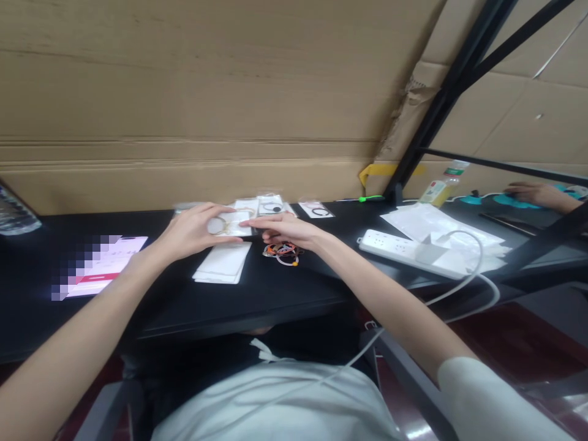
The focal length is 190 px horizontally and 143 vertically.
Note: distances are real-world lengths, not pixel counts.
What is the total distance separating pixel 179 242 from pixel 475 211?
898 millimetres

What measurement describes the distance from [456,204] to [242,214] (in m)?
0.78

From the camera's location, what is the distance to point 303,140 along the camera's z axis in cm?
49.6

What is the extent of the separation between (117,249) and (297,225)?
1.190 feet

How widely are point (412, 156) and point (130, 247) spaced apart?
2.538 feet

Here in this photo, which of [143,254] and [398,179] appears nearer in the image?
[143,254]

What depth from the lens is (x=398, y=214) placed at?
1.870ft

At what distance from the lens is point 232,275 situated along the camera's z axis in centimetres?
32.5

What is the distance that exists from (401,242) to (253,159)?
0.44m

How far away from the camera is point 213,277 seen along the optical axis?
315mm

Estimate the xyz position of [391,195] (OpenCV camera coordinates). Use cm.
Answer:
(32.5, -11.2, 64.7)

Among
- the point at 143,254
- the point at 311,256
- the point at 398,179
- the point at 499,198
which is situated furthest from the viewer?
the point at 499,198

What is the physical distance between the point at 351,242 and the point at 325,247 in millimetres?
172

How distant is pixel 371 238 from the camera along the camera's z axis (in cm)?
42.5

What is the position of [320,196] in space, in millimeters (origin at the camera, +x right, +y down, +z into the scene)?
(84, -103, 610)

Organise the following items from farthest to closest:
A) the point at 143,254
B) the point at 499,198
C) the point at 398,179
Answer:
the point at 499,198
the point at 398,179
the point at 143,254

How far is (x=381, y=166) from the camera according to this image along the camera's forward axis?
58.5 cm

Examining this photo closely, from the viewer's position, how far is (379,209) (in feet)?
2.05

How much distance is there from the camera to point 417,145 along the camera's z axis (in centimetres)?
54.2

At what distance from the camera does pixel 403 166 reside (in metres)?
0.59

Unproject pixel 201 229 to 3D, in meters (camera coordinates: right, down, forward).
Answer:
(-0.150, 0.018, 0.298)

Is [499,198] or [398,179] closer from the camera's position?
[398,179]
